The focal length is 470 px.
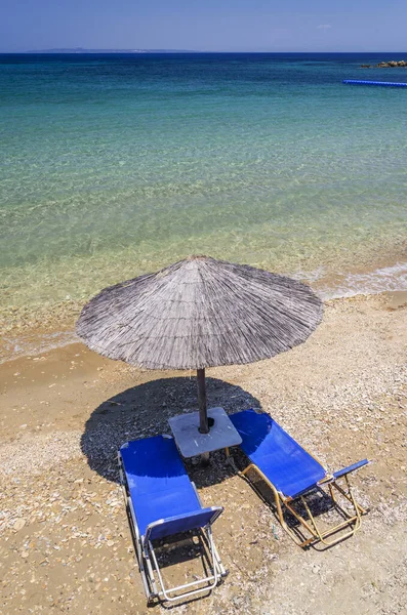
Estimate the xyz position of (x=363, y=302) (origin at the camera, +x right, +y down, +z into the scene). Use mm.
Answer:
(3700, -107, 10969)

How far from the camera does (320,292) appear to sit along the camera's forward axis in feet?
38.0

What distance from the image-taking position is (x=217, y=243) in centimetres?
1413

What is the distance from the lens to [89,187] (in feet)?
60.0

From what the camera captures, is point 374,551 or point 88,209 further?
point 88,209

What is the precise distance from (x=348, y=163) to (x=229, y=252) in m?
11.2

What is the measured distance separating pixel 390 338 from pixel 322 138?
19615mm

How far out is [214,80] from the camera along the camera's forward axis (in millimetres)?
60094

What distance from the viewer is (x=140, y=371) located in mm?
8711

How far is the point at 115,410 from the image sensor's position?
766 centimetres

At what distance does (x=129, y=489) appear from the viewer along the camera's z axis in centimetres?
561

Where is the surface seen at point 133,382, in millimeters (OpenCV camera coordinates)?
(-1236, 1336, 8406)

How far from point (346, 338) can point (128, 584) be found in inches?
245

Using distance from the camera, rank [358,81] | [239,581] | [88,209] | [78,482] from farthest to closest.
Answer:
[358,81], [88,209], [78,482], [239,581]

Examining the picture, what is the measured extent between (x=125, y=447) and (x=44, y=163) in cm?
1772

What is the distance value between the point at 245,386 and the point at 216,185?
12.3 meters

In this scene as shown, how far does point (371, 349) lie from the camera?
9.07 metres

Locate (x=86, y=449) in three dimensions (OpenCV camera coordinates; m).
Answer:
(-1.67, 2.03, 6.77)

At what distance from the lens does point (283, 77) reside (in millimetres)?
67125

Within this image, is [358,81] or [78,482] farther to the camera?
[358,81]

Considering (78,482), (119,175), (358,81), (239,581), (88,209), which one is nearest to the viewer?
(239,581)

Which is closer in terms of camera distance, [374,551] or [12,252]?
[374,551]

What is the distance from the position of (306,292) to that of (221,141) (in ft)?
66.3
